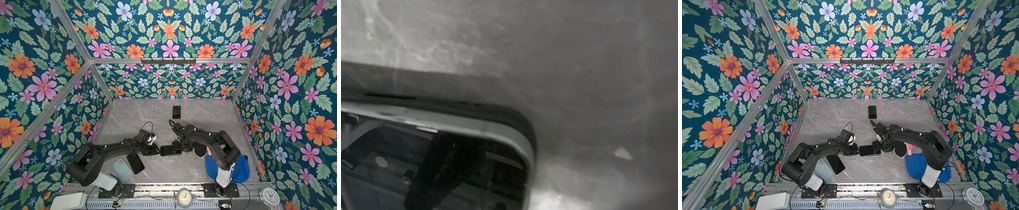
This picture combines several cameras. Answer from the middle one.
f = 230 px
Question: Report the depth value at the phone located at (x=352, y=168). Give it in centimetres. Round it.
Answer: It's about 9 centimetres away.

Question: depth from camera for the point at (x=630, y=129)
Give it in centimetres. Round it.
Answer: 8 centimetres, roughly.

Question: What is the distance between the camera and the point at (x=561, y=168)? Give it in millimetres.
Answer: It's roughly 87 millimetres from the lens.

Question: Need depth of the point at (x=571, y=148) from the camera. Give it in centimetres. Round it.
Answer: Roughly 8 centimetres.

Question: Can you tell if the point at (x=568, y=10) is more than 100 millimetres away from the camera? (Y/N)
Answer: N

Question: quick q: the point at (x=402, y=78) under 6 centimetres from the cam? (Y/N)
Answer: N

